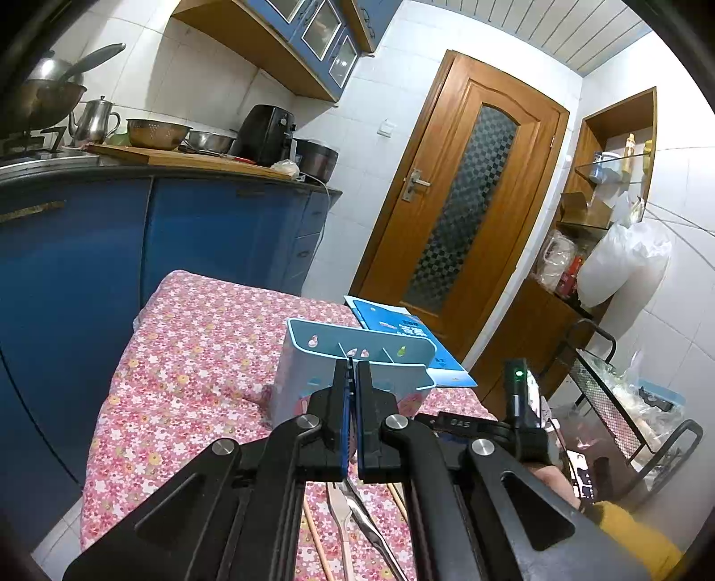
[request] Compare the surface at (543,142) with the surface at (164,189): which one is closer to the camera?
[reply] the surface at (164,189)
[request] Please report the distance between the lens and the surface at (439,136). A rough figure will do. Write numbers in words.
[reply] one hundred twenty-four centimetres
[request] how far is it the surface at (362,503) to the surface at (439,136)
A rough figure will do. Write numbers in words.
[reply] one hundred fifty-four centimetres
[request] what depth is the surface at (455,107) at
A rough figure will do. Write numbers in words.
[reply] one hundred sixteen centimetres
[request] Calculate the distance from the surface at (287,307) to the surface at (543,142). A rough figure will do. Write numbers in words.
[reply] one hundred sixty-nine centimetres
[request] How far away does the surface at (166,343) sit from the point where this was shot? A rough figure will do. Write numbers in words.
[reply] twenty-nine centimetres
